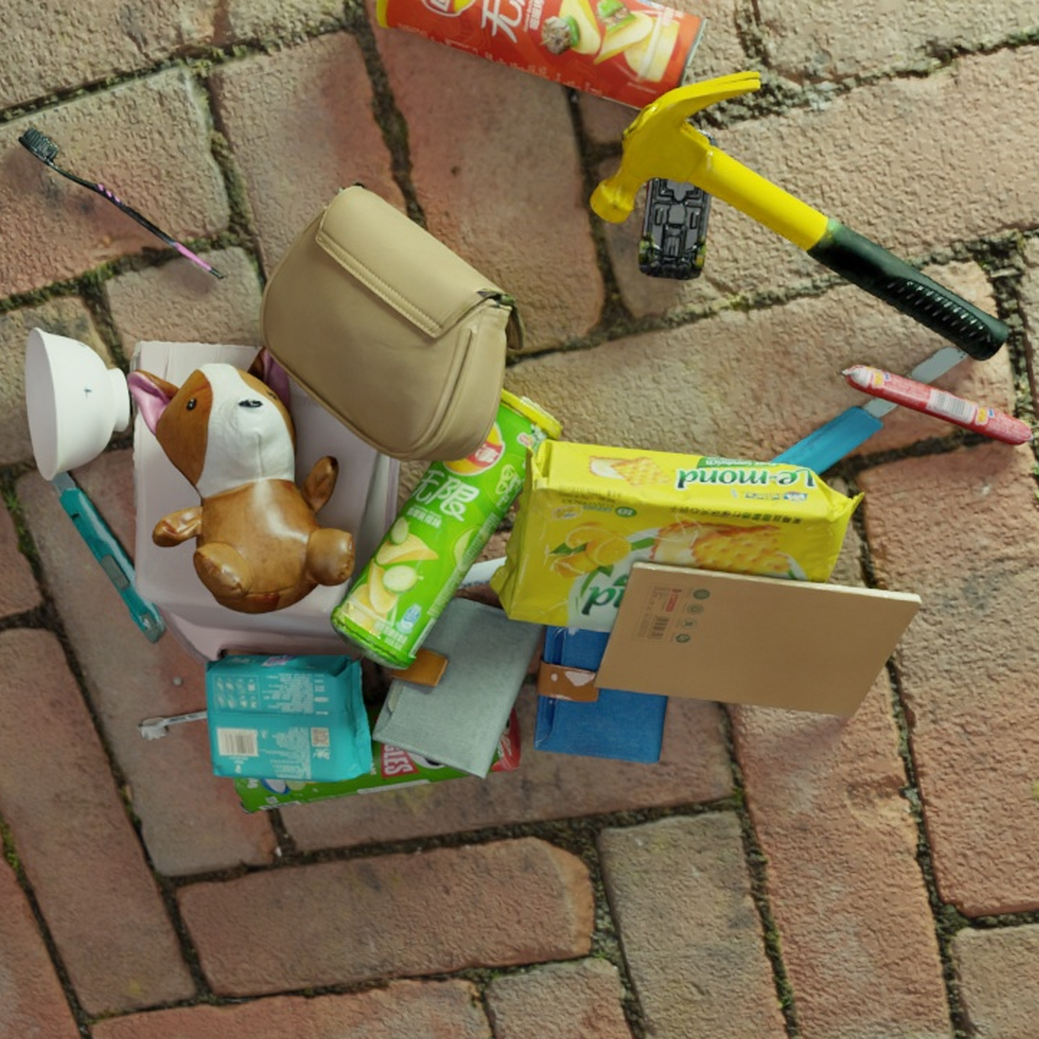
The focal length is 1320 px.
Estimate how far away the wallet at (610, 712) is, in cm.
105.3
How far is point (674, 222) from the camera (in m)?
0.92
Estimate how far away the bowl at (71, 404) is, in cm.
103.9
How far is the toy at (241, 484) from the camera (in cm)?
95.6
